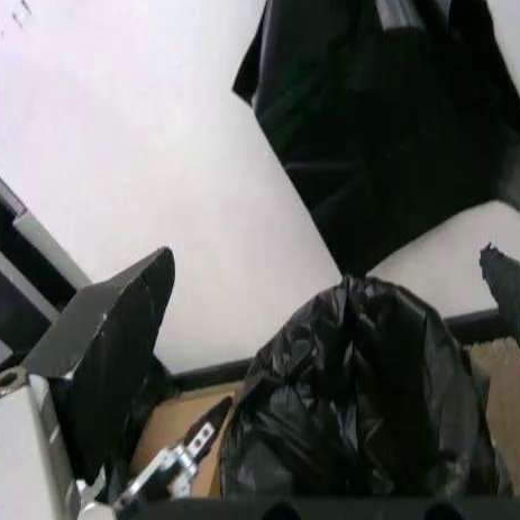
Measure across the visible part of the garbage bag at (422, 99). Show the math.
Physical size ≈ 26.4 cm
Opposite edges: (269, 140), (510, 77)
Size in the image = √((510 − 269)² + (140 − 77)²) = 249 px
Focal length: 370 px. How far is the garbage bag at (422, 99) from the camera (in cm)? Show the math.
Distance = focal length × physical size / size in the image = 370 × 26.4 / 249 = 39.2 cm
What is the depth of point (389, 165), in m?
0.478
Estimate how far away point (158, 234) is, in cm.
71.2
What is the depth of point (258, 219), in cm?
62.0
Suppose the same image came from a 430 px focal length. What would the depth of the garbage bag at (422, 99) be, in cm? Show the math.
Distance = focal length × physical size / size in the image = 430 × 26.4 / 249 = 45.6 cm
